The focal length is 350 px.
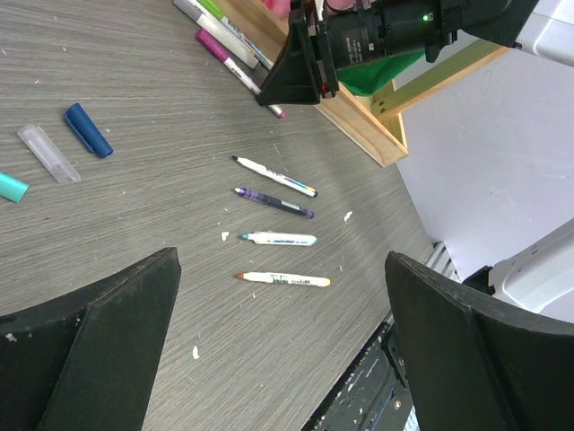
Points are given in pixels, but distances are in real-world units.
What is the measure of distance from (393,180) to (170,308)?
2.032 ft

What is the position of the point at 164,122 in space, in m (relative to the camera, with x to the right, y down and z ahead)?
(-0.112, -0.087, 0.322)

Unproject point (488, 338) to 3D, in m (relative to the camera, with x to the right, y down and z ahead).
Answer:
(0.043, 0.026, 0.074)

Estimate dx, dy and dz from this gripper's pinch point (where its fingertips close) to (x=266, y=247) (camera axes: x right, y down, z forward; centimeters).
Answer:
(-1.9, 1.4, 21.6)

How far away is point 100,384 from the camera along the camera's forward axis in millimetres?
85

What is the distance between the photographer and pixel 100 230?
24.7cm

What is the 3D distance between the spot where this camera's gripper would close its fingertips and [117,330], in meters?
0.072

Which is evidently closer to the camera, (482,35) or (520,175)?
(482,35)

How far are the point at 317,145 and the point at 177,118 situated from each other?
23.4 centimetres

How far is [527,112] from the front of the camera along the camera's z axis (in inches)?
25.24

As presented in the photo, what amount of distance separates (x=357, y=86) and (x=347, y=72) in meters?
0.027

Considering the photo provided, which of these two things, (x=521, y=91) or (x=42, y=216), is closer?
(x=42, y=216)

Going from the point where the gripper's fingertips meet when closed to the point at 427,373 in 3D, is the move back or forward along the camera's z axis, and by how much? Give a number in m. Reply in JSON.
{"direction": "back", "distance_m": 0.044}

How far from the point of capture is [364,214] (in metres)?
0.553

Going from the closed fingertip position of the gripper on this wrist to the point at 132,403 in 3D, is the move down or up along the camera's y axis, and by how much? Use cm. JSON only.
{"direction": "down", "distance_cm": 3.8}

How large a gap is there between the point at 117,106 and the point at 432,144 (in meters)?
0.645

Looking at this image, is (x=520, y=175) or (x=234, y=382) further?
(x=520, y=175)

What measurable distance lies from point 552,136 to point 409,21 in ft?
1.566

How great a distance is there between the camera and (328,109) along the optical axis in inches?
21.73

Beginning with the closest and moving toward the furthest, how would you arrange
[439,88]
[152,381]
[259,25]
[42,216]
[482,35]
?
[152,381]
[42,216]
[482,35]
[259,25]
[439,88]

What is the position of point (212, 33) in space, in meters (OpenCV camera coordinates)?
(-0.088, -0.216, 0.412)

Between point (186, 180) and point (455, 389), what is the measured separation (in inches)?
10.89

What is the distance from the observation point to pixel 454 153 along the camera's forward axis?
730mm

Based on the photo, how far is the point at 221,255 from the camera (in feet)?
1.049

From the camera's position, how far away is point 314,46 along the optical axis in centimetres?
35.8

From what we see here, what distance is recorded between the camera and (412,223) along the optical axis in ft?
2.270

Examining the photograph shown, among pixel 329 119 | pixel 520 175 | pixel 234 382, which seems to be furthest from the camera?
pixel 520 175
